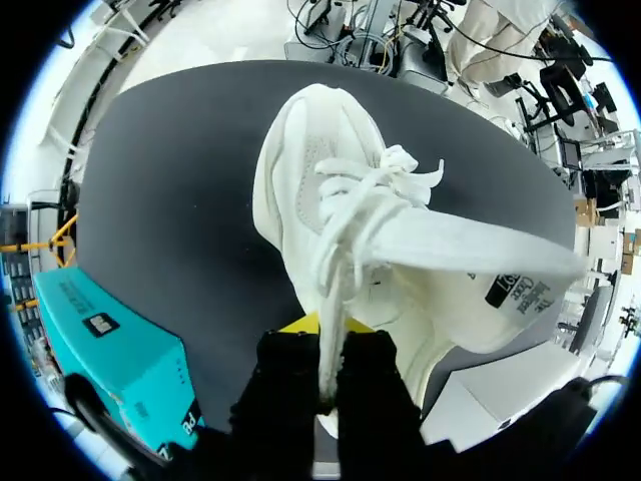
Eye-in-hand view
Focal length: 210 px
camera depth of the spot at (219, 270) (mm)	222
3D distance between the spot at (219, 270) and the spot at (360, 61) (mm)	1108
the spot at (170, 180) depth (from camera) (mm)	217
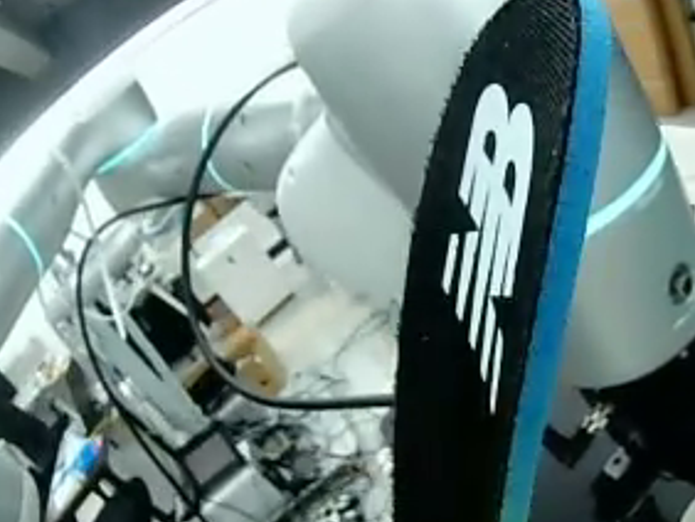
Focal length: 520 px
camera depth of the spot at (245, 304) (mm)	3942
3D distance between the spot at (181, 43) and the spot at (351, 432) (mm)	3715
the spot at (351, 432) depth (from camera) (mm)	2119
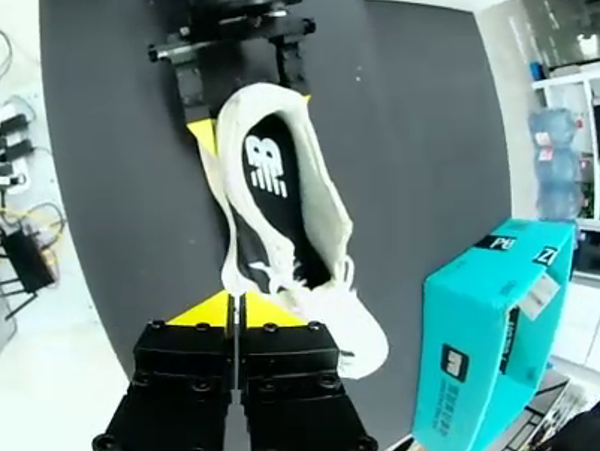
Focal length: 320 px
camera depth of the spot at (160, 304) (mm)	300
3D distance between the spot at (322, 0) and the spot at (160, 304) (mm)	402
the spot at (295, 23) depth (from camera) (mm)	230
